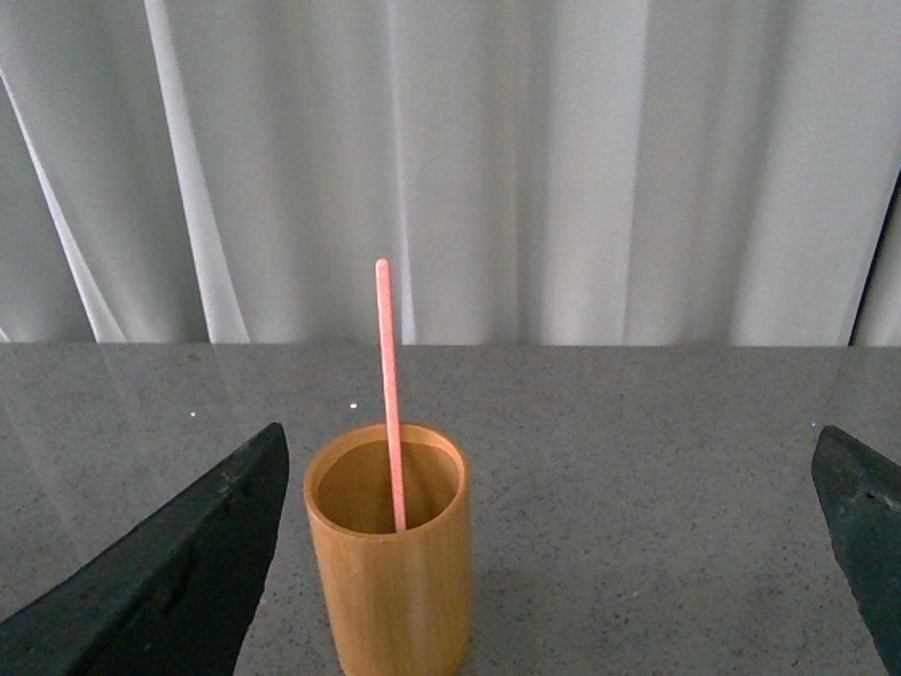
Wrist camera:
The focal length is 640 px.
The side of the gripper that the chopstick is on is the left.
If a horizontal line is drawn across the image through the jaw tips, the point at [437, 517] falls below it.
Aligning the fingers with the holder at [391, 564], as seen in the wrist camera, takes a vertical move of 180mm down.
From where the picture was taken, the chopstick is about 343mm away.
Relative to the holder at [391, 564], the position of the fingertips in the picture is higher.
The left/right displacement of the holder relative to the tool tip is 51mm to the left.
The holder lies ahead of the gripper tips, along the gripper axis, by 114mm.
